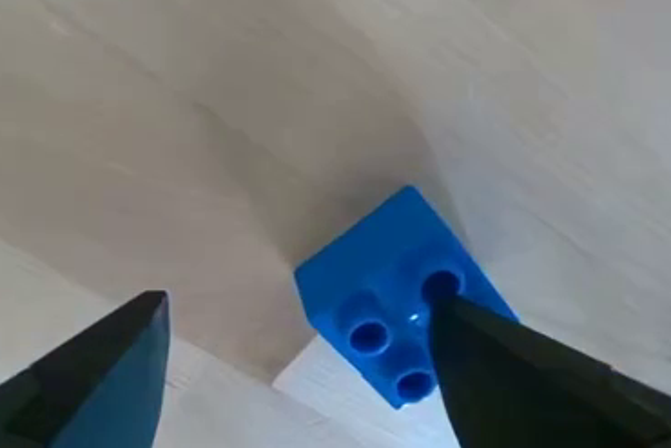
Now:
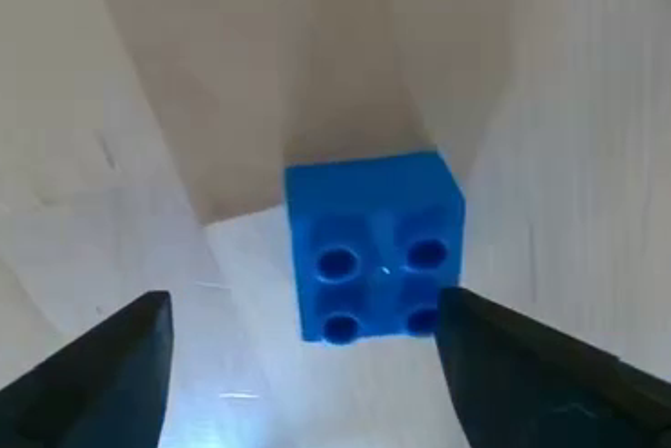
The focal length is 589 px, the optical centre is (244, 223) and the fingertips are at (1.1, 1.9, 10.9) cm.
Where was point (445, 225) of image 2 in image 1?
[443, 253]
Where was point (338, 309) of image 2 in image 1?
[401, 371]
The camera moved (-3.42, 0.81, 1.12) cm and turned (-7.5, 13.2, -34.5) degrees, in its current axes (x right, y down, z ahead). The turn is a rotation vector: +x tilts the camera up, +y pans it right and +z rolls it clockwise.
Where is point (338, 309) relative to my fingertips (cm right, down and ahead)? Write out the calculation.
Match in image 1: (401, 371)
Lens distortion: small
Without the rotation = (401, 371) rotated by (7.5, -13.2, 34.5) degrees = (184, 314)
Disparity in x = 184 - 338 = -154 px
Pixels from centre = 184 - 244 = -60 px
Depth = (focal length * move right - pixels from centre * move ahead) / disparity = (589 * (-3.42) - (-60) * 1.12) / (-154) = (-2014.38 - (-67.2)) / (-154) = -1947.18 / (-154) = 12.6 cm
Right of the camera = (x - centre x) * depth / focal length = (338 - 244) * 12.6 / 589 = 2.0 cm
Down from the camera = (y - centre y) * depth / focal length = (309 - 223) * 12.6 / 589 = 1.8 cm
Offset = (right, down, depth) - fingertips = (2.0, 1.8, 12.6) - (1.1, 1.9, 10.9) = (0.9, -0.1, 1.7) cm
Between the fingers? no
